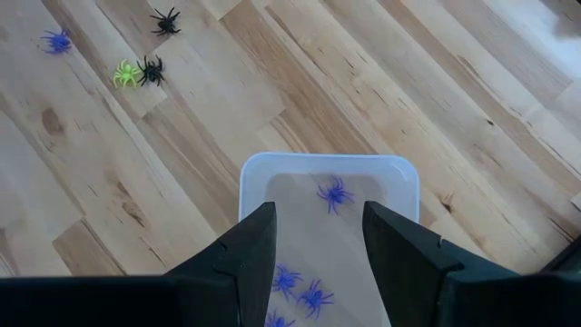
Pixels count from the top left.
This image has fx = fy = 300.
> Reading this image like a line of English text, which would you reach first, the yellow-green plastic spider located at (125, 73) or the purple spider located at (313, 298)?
the yellow-green plastic spider
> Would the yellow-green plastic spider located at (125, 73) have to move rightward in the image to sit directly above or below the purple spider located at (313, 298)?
yes
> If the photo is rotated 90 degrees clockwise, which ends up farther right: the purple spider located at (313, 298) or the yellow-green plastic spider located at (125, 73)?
the yellow-green plastic spider
